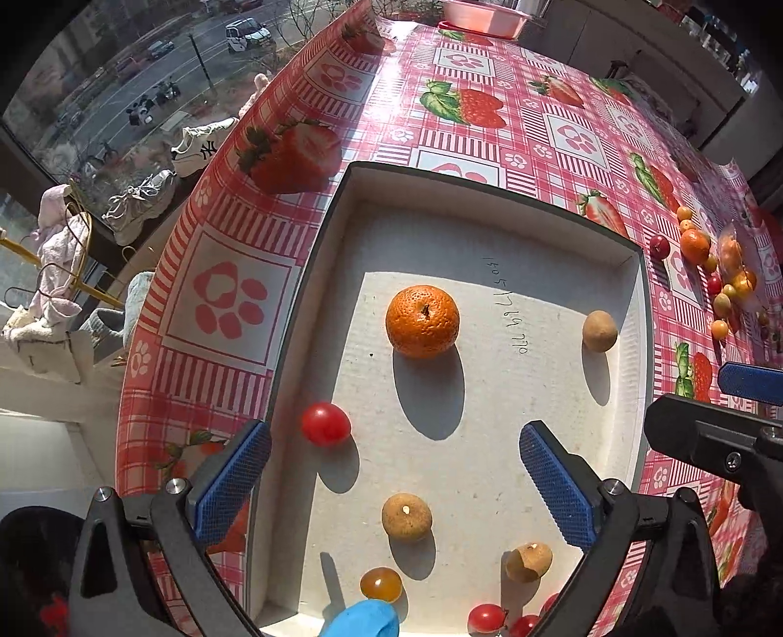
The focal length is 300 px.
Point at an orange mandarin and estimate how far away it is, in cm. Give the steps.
Position in the image: (422, 320)
Opposite edges: (384, 321), (459, 321)
Apparent size = 459 − 384 = 75 px
Physical size ≈ 3.6 cm
Depth = focal length × physical size / apparent size = 300 × 3.6 / 75 = 14.4 cm
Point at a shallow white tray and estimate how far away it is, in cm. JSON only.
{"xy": [490, 211], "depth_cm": 17.3}
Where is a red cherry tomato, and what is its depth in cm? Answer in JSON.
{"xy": [324, 423], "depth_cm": 13.7}
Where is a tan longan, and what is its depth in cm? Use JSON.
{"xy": [598, 331], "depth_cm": 15.0}
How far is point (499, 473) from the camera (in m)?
0.150
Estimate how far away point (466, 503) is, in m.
0.146
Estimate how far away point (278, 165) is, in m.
0.177
